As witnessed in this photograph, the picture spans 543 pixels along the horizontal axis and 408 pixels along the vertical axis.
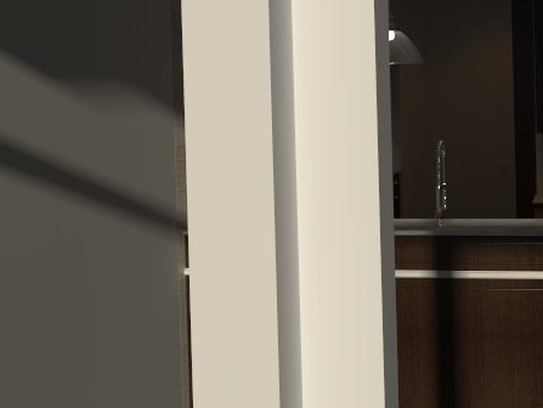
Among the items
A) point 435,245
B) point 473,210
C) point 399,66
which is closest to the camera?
point 435,245

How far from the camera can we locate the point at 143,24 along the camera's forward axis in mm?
4481

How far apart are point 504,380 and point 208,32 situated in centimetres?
408

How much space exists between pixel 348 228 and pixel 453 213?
1079 cm

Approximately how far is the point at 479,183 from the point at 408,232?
271 inches

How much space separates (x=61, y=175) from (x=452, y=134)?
7.97 m

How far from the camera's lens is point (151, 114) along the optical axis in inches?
180

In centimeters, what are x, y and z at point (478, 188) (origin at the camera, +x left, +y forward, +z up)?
(-220, 1132, 16)

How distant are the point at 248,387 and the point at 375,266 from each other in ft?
0.42

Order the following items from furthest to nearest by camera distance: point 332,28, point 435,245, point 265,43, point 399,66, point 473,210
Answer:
point 473,210 → point 399,66 → point 435,245 → point 332,28 → point 265,43

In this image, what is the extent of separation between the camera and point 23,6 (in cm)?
357

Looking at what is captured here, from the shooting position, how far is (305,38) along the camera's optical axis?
80cm

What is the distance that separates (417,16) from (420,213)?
2.03 meters

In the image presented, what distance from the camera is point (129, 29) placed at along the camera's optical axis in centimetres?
435

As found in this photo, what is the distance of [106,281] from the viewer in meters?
4.19

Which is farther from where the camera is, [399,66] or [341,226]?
[399,66]

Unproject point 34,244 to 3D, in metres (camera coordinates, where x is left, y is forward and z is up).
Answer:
(0.78, 3.68, -0.13)

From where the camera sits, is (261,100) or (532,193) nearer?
(261,100)

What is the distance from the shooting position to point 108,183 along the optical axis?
420 centimetres

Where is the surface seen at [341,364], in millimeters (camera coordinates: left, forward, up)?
(-54, 820, -120)

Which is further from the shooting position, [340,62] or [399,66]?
[399,66]

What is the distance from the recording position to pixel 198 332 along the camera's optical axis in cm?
78

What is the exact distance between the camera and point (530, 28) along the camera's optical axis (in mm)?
7550
